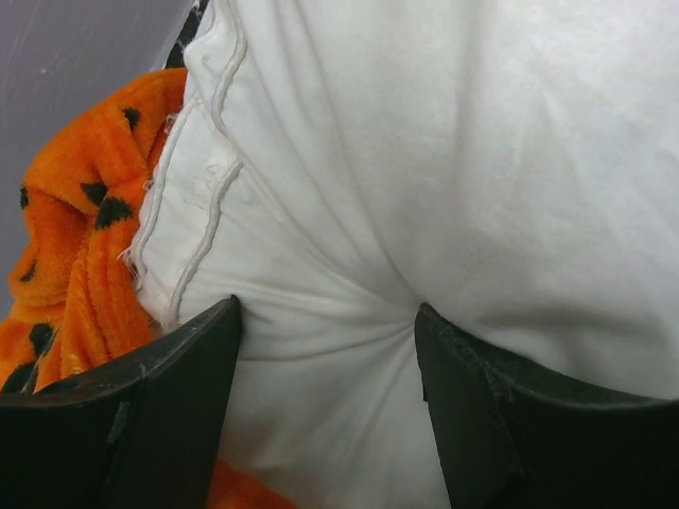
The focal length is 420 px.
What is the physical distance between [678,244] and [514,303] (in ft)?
0.104

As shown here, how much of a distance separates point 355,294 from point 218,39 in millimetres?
102

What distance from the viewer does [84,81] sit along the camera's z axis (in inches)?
14.46

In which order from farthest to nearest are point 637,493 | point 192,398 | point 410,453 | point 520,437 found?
point 410,453 → point 192,398 → point 520,437 → point 637,493

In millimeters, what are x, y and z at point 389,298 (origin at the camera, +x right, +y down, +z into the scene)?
(18, 13, 133)

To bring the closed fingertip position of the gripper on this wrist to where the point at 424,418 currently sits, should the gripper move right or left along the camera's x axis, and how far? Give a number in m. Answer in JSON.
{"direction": "right", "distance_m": 0.032}

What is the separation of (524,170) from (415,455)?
0.323ft

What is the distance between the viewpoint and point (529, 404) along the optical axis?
0.063 m

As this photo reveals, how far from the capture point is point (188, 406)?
0.313 feet

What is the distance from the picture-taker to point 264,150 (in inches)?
5.39

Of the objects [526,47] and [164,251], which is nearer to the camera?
[526,47]

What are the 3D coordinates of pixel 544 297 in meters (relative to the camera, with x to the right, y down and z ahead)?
(0.045, 0.008, 0.087)

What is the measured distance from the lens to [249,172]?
143 mm

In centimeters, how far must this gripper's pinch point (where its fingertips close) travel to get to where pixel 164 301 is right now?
5.8

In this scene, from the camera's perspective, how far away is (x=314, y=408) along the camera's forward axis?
139 mm

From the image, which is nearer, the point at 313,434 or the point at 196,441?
the point at 196,441

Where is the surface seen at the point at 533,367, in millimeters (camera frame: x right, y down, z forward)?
(42, 23, 87)

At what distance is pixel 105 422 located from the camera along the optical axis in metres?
0.062

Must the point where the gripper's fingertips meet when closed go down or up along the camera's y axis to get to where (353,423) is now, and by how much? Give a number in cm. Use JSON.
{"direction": "down", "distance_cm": 3.7}

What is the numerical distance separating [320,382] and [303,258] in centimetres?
4.2

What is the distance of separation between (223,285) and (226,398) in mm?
38

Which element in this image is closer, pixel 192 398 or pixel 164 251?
pixel 192 398

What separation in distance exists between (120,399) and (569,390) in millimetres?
76

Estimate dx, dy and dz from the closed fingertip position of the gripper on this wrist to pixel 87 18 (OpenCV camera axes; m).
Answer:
(-0.197, -0.213, 0.185)

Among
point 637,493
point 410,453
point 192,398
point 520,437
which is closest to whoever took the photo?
point 637,493

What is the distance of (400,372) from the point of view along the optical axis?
0.139 meters

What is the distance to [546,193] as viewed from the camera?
82 mm
